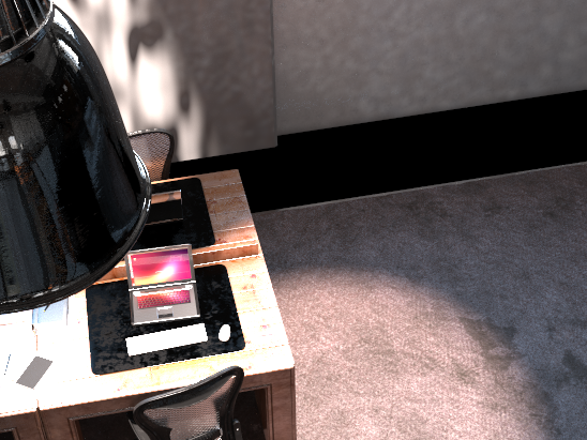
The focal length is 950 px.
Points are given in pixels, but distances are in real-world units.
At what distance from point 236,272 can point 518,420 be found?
6.09 ft

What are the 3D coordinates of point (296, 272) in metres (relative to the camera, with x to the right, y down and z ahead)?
(0.01, 0.36, 6.71)

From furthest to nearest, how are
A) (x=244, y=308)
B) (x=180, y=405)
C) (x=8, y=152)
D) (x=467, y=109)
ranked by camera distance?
(x=467, y=109)
(x=244, y=308)
(x=180, y=405)
(x=8, y=152)

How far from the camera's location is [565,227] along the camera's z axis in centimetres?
702

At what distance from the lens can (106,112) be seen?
1.31m

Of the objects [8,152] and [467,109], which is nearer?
[8,152]

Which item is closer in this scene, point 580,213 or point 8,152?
point 8,152

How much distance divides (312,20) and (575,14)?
2192mm

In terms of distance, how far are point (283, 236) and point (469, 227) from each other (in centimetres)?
134

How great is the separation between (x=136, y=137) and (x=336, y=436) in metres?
2.27

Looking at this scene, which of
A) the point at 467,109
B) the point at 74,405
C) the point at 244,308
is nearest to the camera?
the point at 74,405

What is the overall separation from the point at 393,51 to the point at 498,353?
8.82ft

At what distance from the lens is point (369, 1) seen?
730 centimetres

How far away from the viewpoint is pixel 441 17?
24.8 feet

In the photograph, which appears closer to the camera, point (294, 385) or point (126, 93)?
point (294, 385)

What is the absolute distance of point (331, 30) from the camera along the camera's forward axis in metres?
7.39

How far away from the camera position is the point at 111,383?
5.05 meters

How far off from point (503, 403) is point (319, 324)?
123 centimetres

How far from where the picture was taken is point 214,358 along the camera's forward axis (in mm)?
5179

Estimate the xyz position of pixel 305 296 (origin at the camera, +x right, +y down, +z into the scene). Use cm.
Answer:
(8, 51, 654)

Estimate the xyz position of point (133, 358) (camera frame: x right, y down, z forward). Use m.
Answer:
(-0.87, 0.75, 5.17)

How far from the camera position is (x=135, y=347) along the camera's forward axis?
5210mm

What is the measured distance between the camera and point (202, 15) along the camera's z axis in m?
6.68
